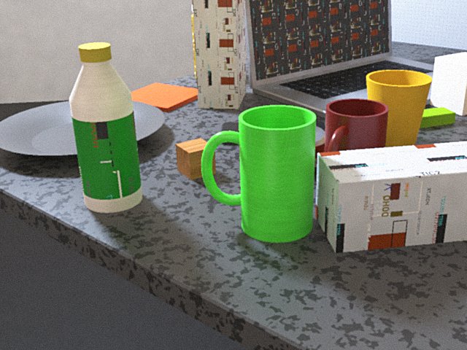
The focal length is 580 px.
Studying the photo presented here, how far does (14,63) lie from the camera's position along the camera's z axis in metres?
3.551

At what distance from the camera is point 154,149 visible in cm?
75.8

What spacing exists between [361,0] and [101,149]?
2.271 feet

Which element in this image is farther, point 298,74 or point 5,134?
point 298,74

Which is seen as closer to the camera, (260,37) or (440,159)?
(440,159)

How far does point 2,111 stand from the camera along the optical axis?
11.427 ft

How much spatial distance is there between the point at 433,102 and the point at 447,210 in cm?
41.8

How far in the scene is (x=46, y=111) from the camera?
86.1 centimetres

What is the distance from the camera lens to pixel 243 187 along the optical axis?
0.535m

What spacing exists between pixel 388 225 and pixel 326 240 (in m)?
0.059

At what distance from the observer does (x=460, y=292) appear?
45.7 centimetres

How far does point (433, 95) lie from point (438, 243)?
421mm

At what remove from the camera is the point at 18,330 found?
161.9 centimetres

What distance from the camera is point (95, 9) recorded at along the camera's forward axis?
11.339 feet

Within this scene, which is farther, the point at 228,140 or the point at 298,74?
the point at 298,74

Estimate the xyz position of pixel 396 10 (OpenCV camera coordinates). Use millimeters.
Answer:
(368, -371, 1307)

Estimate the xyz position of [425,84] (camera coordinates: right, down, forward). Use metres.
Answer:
(0.228, -0.107, 0.691)
